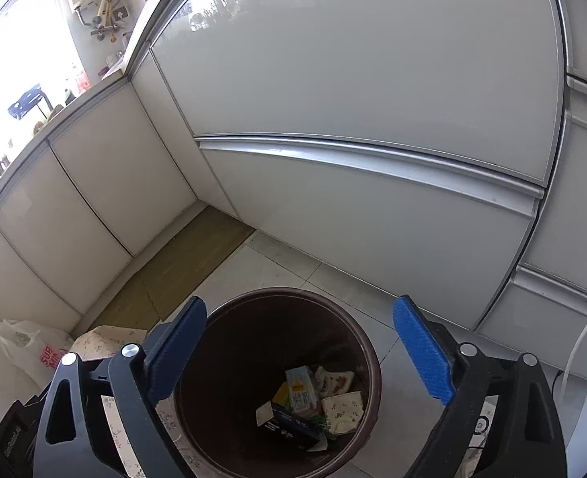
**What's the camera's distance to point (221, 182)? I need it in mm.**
Looks like 699 mm.

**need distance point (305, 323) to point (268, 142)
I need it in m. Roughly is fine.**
Estimated: 0.29 m.

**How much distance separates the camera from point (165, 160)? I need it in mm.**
895 mm.

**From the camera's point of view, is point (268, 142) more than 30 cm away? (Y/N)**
Y

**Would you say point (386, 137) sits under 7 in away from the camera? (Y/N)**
N

